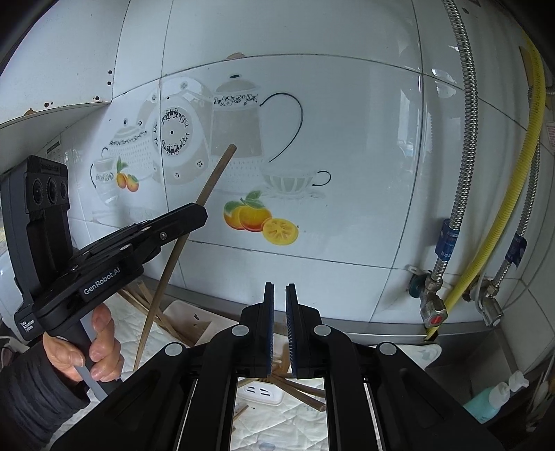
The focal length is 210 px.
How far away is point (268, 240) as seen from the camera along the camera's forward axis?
10.99 inches

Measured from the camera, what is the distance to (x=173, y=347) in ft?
0.21

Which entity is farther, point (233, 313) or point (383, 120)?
point (233, 313)

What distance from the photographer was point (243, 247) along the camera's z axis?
29.4 cm

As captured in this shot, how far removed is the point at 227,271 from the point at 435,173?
0.32m

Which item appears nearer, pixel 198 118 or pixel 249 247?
pixel 198 118

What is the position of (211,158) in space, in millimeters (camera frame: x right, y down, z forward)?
(-81, -97, 245)

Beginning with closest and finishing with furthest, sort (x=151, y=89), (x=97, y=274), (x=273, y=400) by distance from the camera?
(x=97, y=274)
(x=151, y=89)
(x=273, y=400)

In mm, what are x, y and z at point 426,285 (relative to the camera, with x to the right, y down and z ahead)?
(192, 63, 219)

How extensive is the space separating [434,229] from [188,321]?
0.38 metres

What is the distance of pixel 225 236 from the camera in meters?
0.29

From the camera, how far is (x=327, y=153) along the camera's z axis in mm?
214

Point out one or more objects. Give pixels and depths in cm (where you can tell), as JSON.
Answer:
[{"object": "white power strip", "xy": [262, 392], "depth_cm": 24.7}, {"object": "blue soap bottle", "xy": [486, 402]}, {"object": "quilted cloth", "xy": [284, 427]}, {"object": "yellow hose", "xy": [513, 194]}]

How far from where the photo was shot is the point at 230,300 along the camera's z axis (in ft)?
1.15

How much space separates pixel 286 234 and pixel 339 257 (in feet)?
0.25

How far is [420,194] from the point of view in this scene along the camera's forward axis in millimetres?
206

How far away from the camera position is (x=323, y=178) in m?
0.23

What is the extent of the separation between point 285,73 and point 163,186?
0.23 metres
